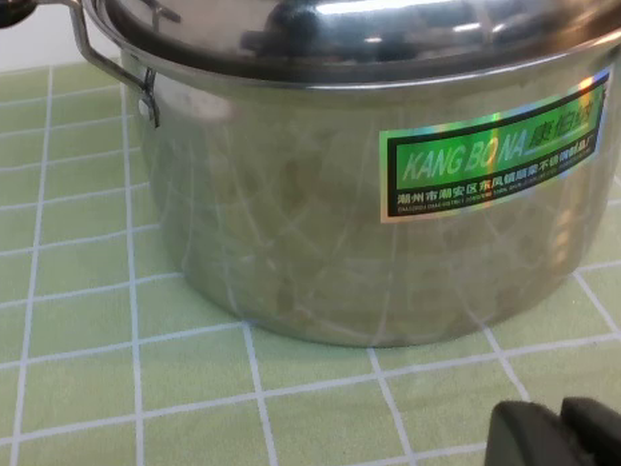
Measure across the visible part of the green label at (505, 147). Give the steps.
True span ≈ 8.0 cm
Endpoints: (380, 183), (602, 120)
Span in the image = √((602 - 380)² + (183 - 120)²) = 231 px
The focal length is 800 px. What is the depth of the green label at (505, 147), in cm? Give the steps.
Depth = focal length × true span / span in the image = 800 × 8.0 / 231 = 27.7 cm
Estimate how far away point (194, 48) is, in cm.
26.9
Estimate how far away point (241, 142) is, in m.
0.275
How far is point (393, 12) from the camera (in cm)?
24.8
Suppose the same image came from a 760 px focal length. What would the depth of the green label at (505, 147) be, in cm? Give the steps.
Depth = focal length × true span / span in the image = 760 × 8.0 / 231 = 26.3 cm
